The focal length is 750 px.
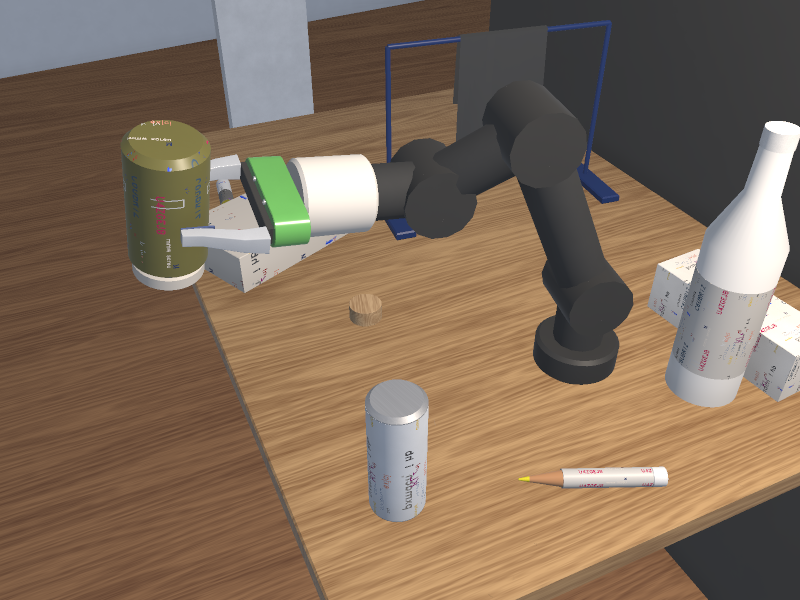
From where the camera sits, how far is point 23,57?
10.959ft

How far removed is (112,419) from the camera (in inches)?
65.65

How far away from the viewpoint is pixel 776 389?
0.80 meters

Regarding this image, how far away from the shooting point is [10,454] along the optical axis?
158.7cm

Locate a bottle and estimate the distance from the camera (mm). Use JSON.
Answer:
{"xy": [734, 279], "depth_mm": 707}

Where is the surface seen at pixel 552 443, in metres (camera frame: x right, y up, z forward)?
(0.154, -0.145, 0.761)

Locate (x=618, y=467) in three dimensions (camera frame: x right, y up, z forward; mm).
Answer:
(208, -160, 716)

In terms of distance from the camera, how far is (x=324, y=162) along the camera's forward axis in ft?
2.20

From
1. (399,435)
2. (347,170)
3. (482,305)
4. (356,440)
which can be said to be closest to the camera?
(399,435)

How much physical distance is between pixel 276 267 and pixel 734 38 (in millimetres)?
662

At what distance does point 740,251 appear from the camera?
2.272ft

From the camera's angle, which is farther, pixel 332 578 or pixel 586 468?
pixel 586 468

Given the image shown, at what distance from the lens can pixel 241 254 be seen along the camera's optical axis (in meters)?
0.94

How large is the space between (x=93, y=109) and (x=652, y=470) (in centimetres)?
292.7

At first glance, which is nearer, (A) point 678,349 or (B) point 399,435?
(B) point 399,435

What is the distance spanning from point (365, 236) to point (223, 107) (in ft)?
7.26

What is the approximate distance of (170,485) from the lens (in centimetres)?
152.0

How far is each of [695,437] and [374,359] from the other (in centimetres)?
35.2

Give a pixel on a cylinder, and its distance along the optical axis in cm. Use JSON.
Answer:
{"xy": [365, 310], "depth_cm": 90.4}
